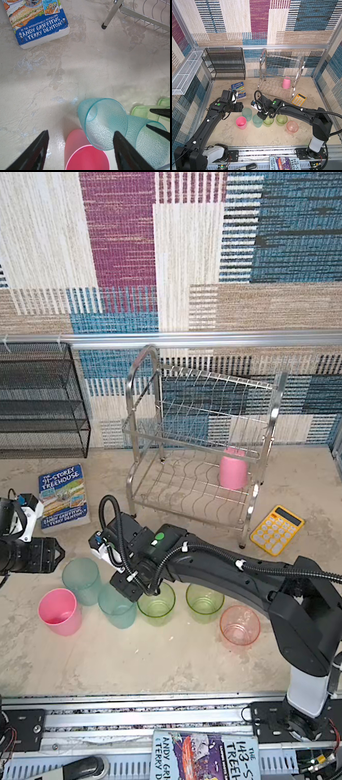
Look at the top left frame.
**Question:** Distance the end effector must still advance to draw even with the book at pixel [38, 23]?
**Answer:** 208 millimetres forward.

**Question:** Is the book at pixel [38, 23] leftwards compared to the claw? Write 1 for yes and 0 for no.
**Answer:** 1

